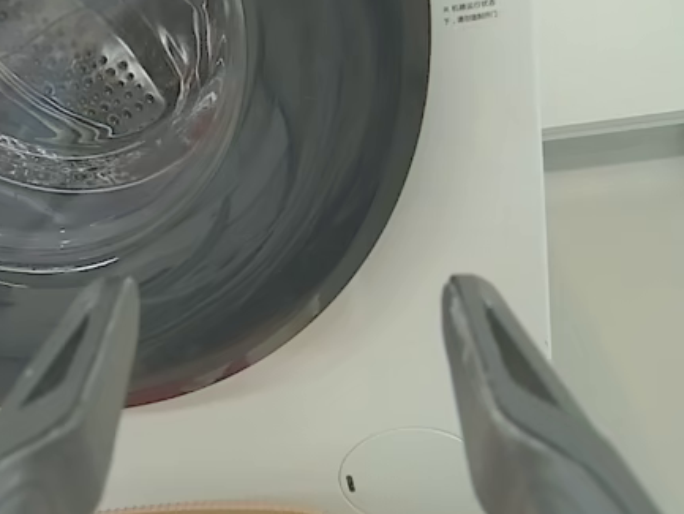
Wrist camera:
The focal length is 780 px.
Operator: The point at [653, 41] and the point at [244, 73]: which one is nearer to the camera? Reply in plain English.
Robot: Of the point at [653, 41] and the point at [244, 73], nearest the camera position is the point at [244, 73].
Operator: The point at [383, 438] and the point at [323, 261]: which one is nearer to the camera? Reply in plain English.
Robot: Of the point at [383, 438] and the point at [323, 261], nearest the camera position is the point at [323, 261].
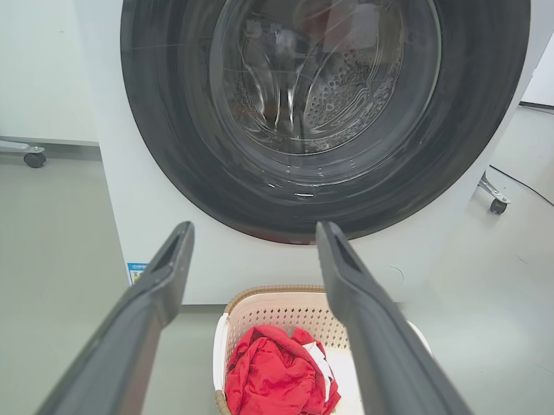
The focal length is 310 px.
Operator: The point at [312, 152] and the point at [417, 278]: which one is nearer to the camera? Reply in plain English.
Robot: Of the point at [312, 152] and the point at [417, 278], nearest the camera position is the point at [312, 152].
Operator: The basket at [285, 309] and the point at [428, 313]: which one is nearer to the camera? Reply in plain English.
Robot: Of the basket at [285, 309] and the point at [428, 313], nearest the camera position is the basket at [285, 309].
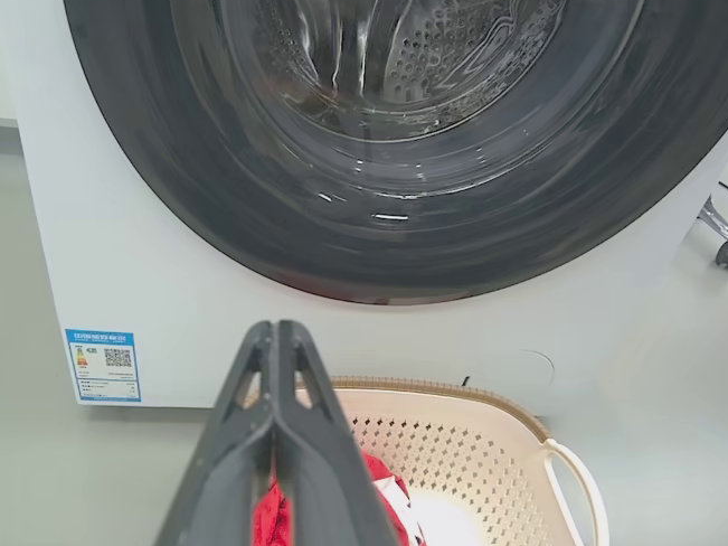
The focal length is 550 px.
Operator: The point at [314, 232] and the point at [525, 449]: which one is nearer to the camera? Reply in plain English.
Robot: Of the point at [314, 232] and the point at [525, 449], nearest the camera position is the point at [314, 232].
